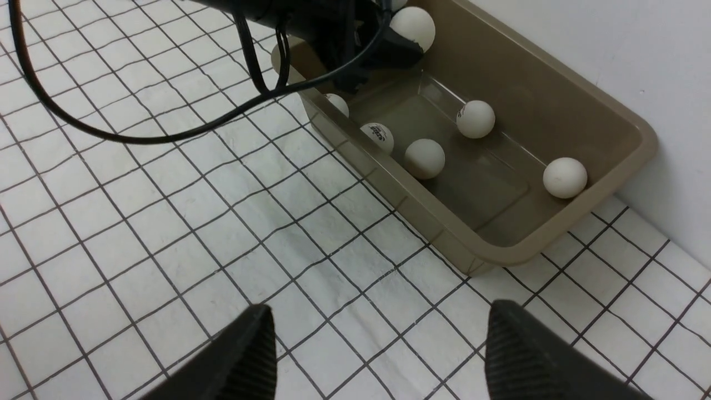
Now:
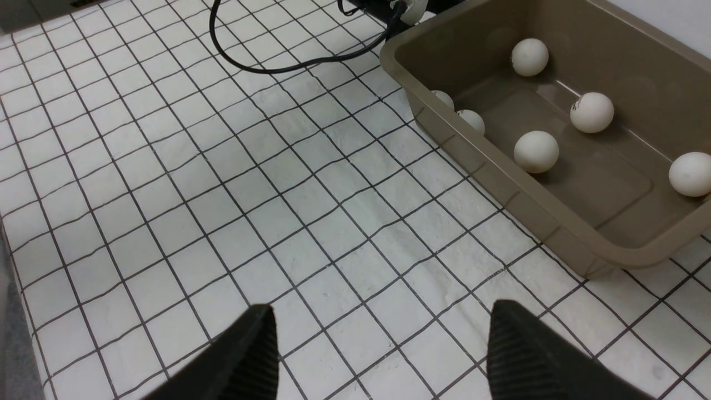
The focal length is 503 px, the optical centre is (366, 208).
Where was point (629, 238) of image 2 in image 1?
[507, 237]
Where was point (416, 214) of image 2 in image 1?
[310, 217]
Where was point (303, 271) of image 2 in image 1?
[189, 278]
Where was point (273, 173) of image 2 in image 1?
[158, 175]
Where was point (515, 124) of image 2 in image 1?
[406, 129]
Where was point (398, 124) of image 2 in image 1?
[294, 126]
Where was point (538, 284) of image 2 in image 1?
[426, 283]
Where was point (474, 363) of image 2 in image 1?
[364, 363]
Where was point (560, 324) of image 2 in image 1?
[445, 320]
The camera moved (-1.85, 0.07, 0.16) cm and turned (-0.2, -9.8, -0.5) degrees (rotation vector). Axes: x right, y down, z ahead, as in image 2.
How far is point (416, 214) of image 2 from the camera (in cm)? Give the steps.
In image 1: (310, 217)
Lens distortion: small
Corrected for the turn = (310, 217) rotated by (0.2, 9.8, 0.5) degrees = (396, 215)
Parallax in x = 396 - 416 = -20 px
Pixels from centre = 396 - 366 = 30 px
Depth = (focal length * move right - pixels from centre * move ahead) / parallax = (503 * (-1.85) - 30 * 0.16) / (-20) = (-930.55 - 4.8) / (-20) = -935.35 / (-20) = 46.8 cm
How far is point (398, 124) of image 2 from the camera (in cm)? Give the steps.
In image 1: (294, 126)
Lens distortion: small
Corrected for the turn = (294, 126) rotated by (0.2, 9.8, 0.5) degrees = (381, 125)
Parallax in x = 381 - 398 = -17 px
Pixels from centre = 381 - 366 = 15 px
Depth = (focal length * move right - pixels from centre * move ahead) / parallax = (503 * (-1.85) - 15 * 0.16) / (-17) = (-930.55 - 2.4) / (-17) = -932.95 / (-17) = 54.9 cm
